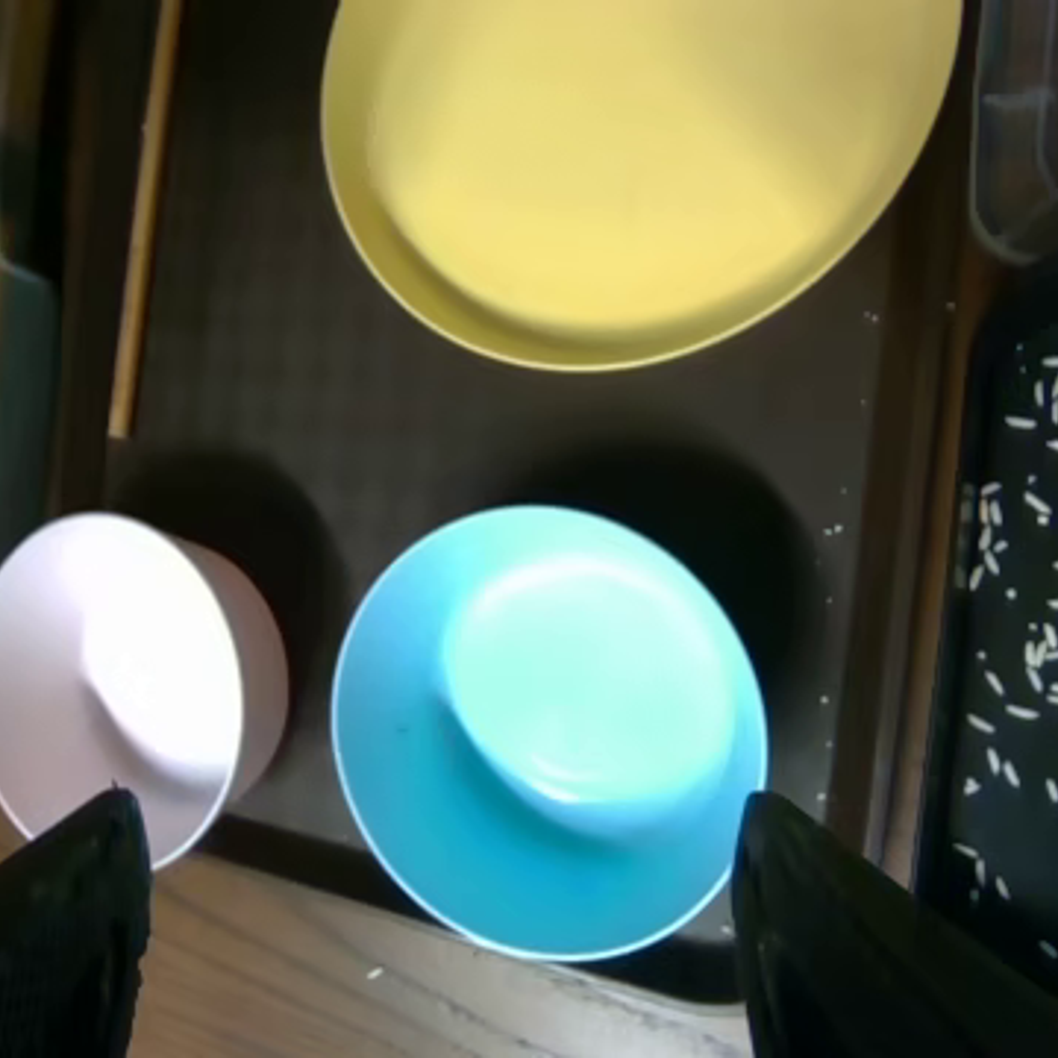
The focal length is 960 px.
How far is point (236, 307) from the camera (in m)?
0.350
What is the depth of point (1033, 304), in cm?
24.6
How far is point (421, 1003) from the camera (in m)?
0.319
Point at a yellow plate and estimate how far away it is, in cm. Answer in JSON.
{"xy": [618, 163], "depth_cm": 28.8}
